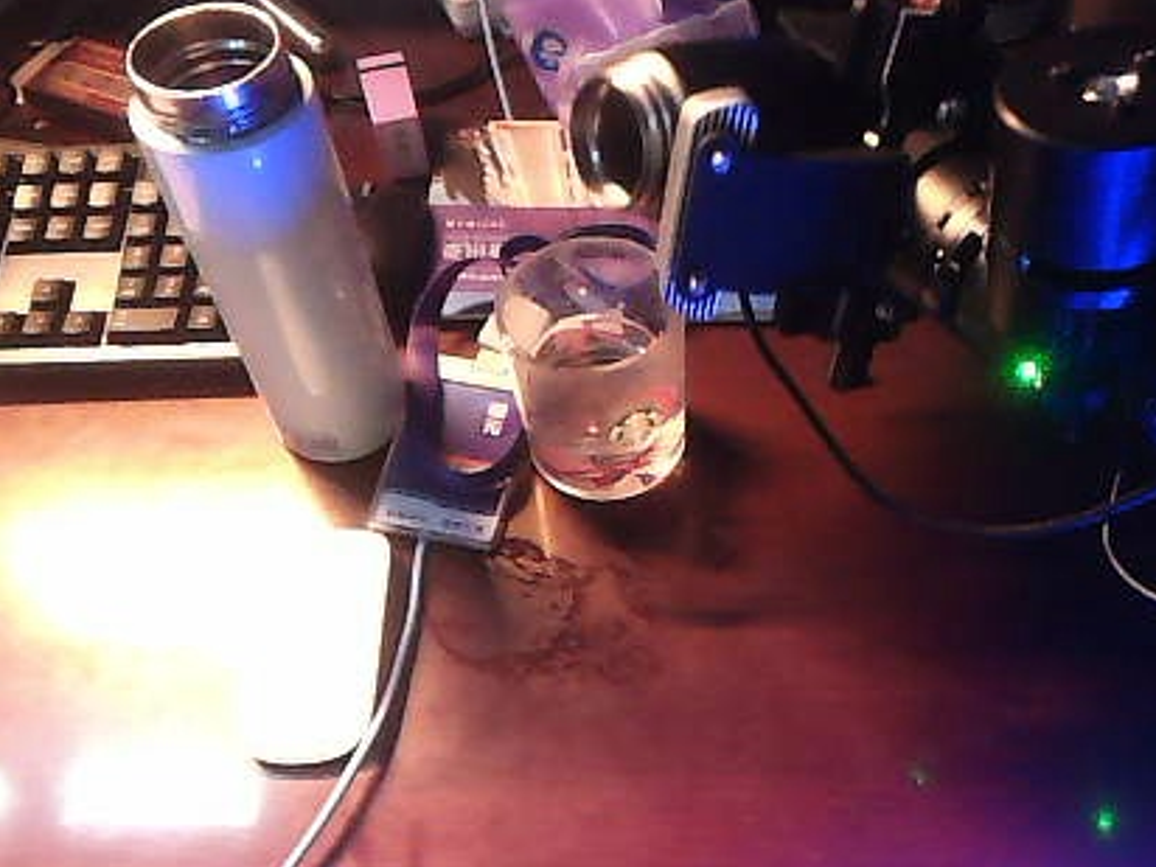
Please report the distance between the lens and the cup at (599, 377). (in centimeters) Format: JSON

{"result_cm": 51.1}

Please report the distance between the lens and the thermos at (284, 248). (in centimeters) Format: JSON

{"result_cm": 49.1}

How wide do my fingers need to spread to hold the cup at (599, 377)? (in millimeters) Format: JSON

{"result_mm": 71}

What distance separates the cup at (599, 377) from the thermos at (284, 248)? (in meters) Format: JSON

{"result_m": 0.129}

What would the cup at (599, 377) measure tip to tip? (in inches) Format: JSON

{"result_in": 4.6}

